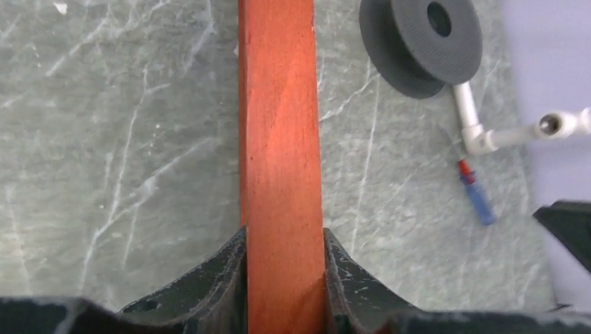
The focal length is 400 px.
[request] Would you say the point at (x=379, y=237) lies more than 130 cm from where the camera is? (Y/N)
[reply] N
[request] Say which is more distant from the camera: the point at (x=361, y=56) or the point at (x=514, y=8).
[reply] The point at (x=514, y=8)
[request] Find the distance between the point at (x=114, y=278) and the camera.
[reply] 35.3 cm
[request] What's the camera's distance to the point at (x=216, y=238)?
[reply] 41.0 cm
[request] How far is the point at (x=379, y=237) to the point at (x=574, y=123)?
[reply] 28.7 cm
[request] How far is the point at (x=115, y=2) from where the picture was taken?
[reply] 40.7 cm
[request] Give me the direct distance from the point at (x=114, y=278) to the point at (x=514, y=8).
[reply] 90.7 cm
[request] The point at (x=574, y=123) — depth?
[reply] 49.6 cm
